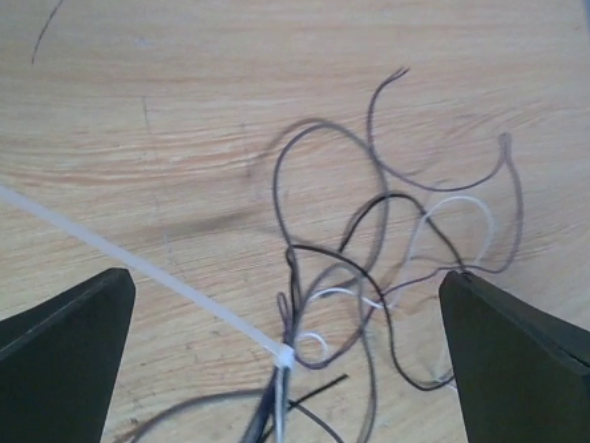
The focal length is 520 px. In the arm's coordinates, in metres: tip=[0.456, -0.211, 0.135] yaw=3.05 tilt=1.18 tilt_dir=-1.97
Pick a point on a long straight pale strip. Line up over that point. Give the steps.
Long straight pale strip: at (285, 355)
Where the gripper would land: (114, 306)
Gap right in the picture ≈ 0.104 m
Gap up in the picture ≈ -0.026 m
Picture right, in the arm's axes = (cos(yaw), sin(yaw)) = (cos(3.05), sin(3.05)) = (-0.996, 0.091)
Picture up, in the arm's axes = (-sin(yaw), cos(yaw)) = (-0.091, -0.996)
Move = gap right · picture right + gap up · picture up = 0.104 · (-0.996, 0.091) + (-0.026) · (-0.091, -0.996) = (-0.101, 0.035) m
New position = tip + move = (0.456, -0.211) + (-0.101, 0.035) = (0.355, -0.176) m
Distance to move = √((-0.101)² + 0.035²) = 0.107 m
Lined up to begin with (within 0.02 m)? 0.107 ≥ 0.02, so no
